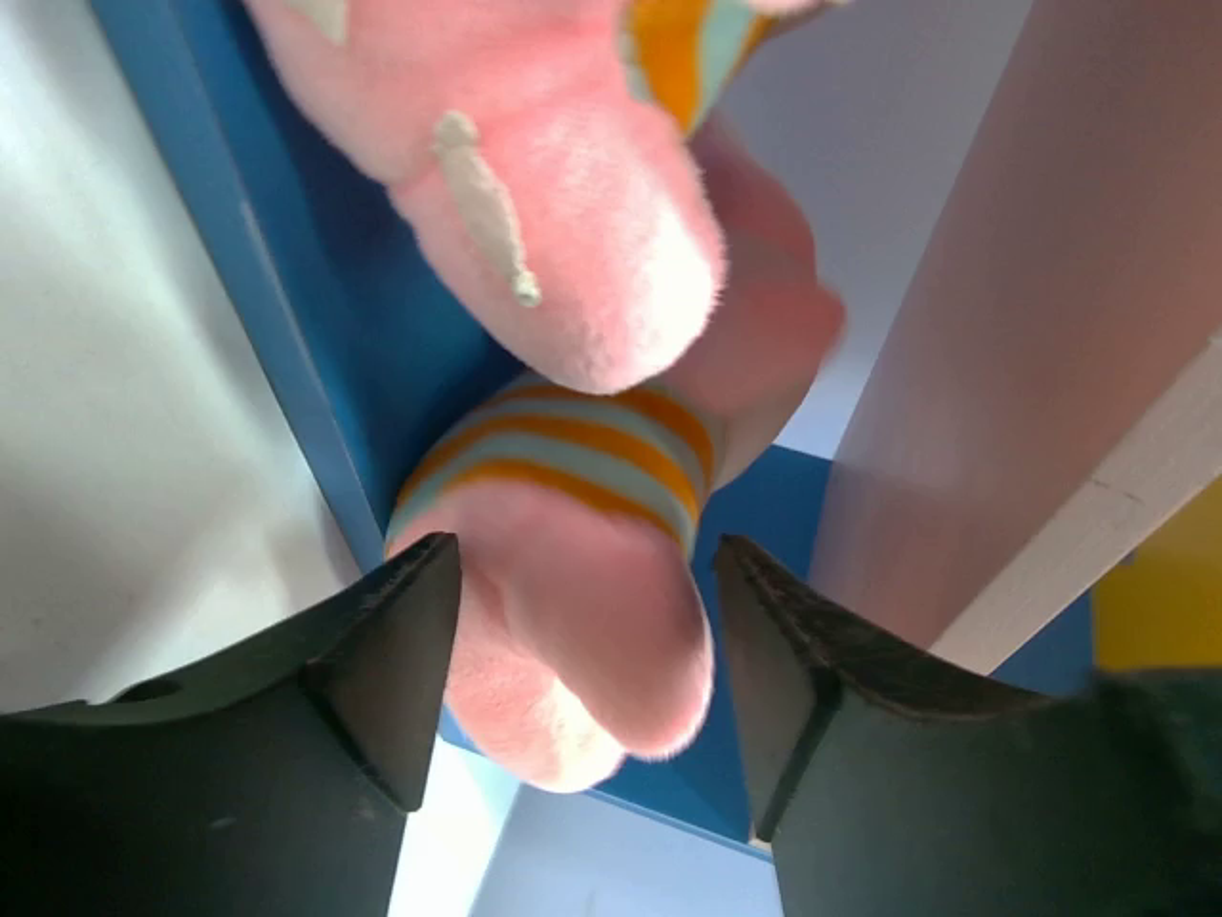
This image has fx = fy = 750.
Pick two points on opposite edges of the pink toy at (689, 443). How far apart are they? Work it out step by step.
Actual size ≈ 13.5 cm
Edge pixels: (458, 717), (820, 288)
Apparent size = √((820 − 458)² + (717 − 288)²) = 561 px
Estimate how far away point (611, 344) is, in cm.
9.1
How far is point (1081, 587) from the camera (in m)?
0.11
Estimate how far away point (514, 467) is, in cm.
14.8
